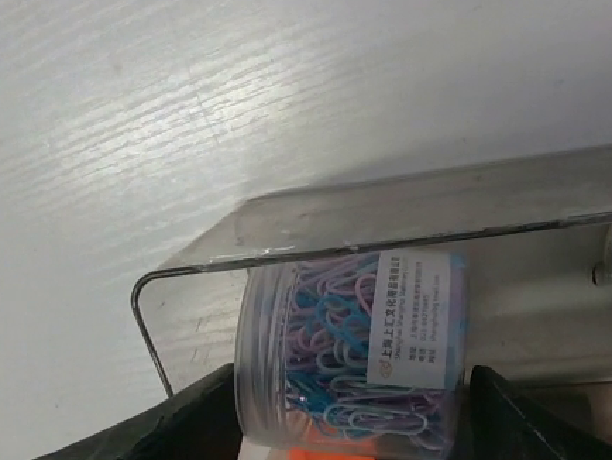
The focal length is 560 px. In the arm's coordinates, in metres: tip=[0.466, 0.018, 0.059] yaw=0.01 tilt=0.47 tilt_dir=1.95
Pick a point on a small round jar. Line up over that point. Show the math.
Small round jar: pixel (351, 340)
Where the gripper would land: (356, 378)
Error right in the image ≈ 0.003 m
Error up in the image ≈ 0.020 m
Image right, in the arm's axes = (cos(yaw), sin(yaw)) = (cos(0.01), sin(0.01)) = (1.000, 0.010)
Image up, in the arm's axes = (-sin(yaw), cos(yaw)) = (-0.010, 1.000)
Move = error right × image right + error up × image up = 0.003 × (1.000, 0.010) + 0.020 × (-0.010, 1.000) = (0.003, 0.020) m
Goal = tip + move = (0.466, 0.018) + (0.003, 0.020) = (0.469, 0.038) m
Length of the move = √(0.003² + 0.020²) = 0.02022 m
Lined up already (within 0.02 m)? 0.02022 ≥ 0.02, so no
